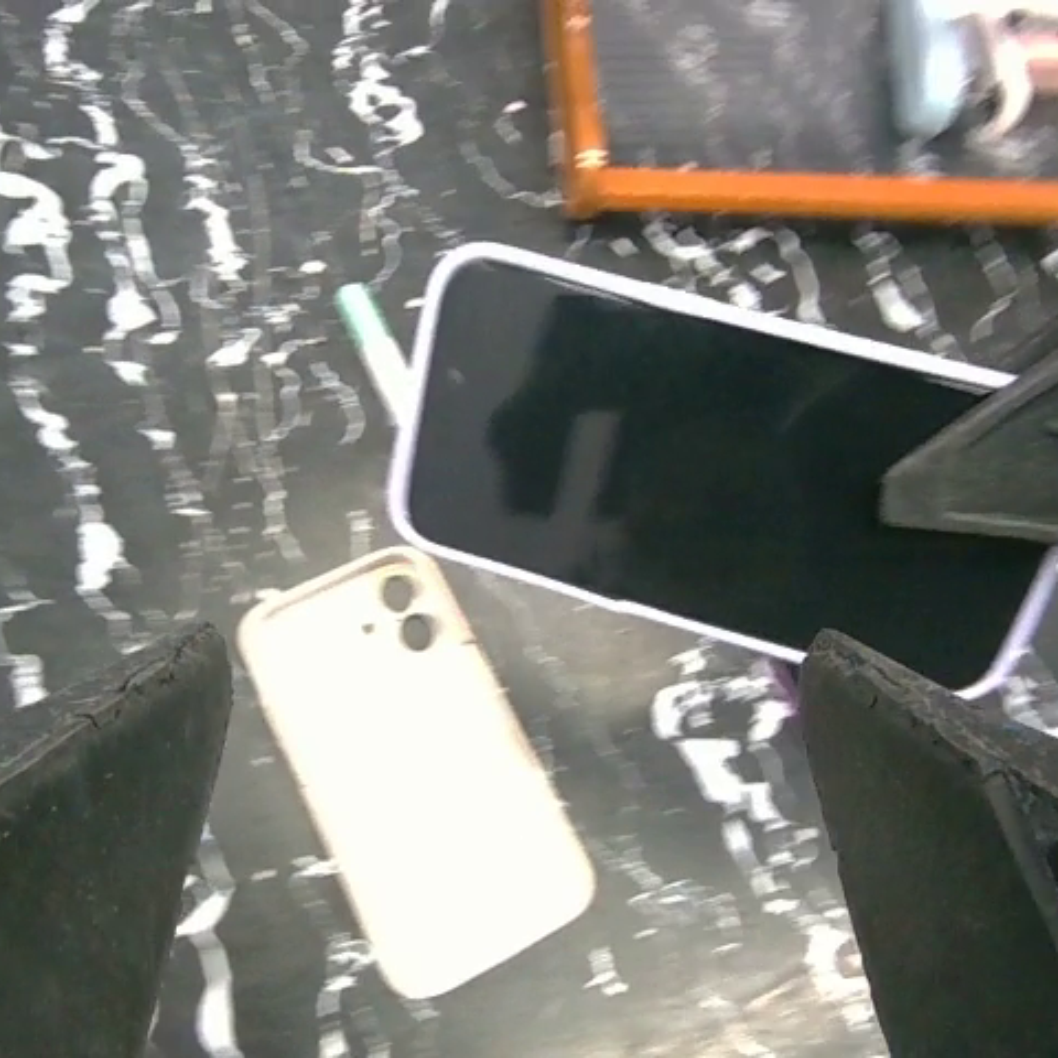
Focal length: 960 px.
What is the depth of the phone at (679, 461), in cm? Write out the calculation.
Actual size ≈ 14.5 cm
Edge pixels: (414, 394), (1053, 557)
Size in the image = sqrt((1053 - 414)^2 + (557 - 394)^2) = 659 px
Depth = focal length * actual size / size in the image = 960 * 14.5 / 659 = 21.1 cm
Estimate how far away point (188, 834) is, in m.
0.134
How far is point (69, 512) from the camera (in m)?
0.370
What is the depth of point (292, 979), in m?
0.321
